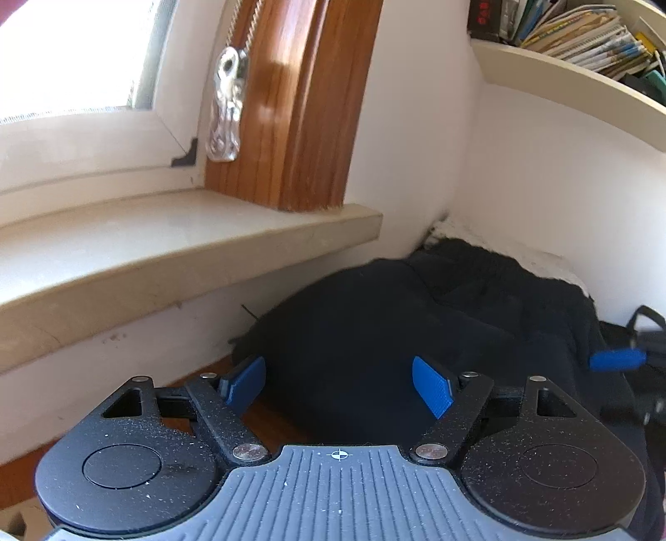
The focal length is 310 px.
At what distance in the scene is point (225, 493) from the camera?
47 mm

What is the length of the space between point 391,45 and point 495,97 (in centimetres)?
51.1

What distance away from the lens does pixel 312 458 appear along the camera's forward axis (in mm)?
60

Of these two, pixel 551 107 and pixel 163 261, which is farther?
pixel 551 107

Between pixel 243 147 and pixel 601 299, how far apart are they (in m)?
0.838

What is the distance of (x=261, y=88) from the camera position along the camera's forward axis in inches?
7.91

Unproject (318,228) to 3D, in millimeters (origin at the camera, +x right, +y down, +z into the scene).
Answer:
(-16, -38, 217)

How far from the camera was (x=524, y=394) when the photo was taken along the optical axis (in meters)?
0.082

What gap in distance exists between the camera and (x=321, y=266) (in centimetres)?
31.1

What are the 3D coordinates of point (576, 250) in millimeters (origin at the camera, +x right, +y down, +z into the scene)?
(580, -78, 599)

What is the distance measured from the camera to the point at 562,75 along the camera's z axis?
38.2 centimetres

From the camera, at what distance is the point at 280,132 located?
0.671ft

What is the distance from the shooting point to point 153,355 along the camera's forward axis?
0.173m

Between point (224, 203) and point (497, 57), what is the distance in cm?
60.7

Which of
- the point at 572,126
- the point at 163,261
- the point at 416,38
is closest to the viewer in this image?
the point at 163,261

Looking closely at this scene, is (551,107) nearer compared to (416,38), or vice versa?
(416,38)

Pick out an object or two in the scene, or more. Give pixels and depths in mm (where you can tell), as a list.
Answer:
- wooden frame post [308,104]: 195 mm
- pale window sill [166,241]
- dark navy garment [416,324]
- wooden table [271,420]

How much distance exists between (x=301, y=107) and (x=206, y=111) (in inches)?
4.01
